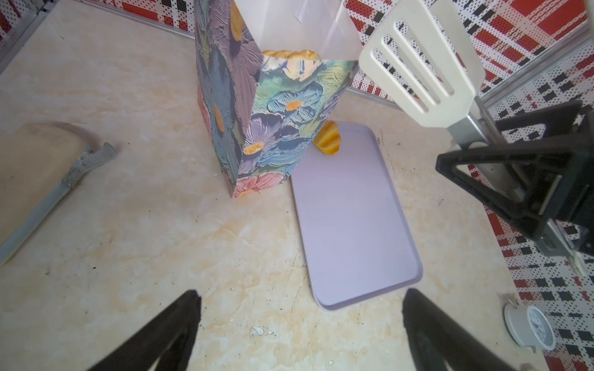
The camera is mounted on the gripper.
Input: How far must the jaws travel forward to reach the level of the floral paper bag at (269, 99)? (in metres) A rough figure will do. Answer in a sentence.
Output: Only counting the approach direction, the floral paper bag at (269, 99) is forward of the fingertip plane by 0.14 m.
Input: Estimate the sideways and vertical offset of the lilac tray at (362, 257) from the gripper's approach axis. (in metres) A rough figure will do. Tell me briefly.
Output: Move 0.13 m to the right and 0.22 m down.
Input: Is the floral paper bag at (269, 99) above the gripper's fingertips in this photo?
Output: Yes.
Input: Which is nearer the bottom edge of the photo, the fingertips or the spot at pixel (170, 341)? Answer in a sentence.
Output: The spot at pixel (170, 341) is closer to the bottom edge than the fingertips.
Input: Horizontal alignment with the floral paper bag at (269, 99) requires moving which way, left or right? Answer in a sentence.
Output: To reach the floral paper bag at (269, 99), the hand has to go left.
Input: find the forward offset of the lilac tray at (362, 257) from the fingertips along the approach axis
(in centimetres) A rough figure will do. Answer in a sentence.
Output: Only counting the approach direction, the lilac tray at (362, 257) is forward of the fingertip plane by 25 cm.
